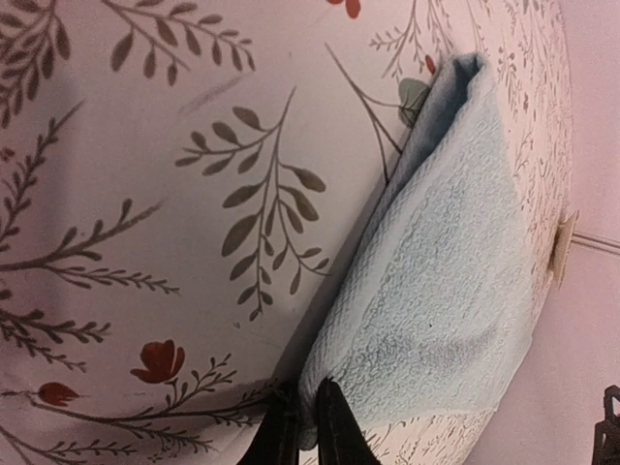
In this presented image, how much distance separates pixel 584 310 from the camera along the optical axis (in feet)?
2.09

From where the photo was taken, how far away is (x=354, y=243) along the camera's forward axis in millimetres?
98

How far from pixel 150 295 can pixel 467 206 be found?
139mm

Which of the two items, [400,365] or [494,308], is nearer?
[400,365]

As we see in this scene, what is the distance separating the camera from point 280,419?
0.231 ft

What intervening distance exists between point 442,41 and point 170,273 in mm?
124

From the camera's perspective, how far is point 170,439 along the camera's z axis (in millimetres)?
70

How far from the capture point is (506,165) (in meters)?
0.17

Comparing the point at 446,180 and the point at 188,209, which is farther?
the point at 446,180

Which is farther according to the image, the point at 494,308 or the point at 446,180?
the point at 494,308

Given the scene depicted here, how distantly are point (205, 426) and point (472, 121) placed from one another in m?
0.15

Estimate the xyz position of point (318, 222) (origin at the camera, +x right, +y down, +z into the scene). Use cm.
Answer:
(0.3, -0.1, 8.6)

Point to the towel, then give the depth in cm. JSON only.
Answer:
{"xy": [426, 291], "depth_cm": 13.5}

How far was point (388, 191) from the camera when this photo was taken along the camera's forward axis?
0.10m

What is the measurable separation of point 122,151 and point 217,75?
2.4 centimetres

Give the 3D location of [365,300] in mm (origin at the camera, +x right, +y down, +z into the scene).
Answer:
(19, 24, 104)

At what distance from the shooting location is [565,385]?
577 millimetres

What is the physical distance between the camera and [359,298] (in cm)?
10.2
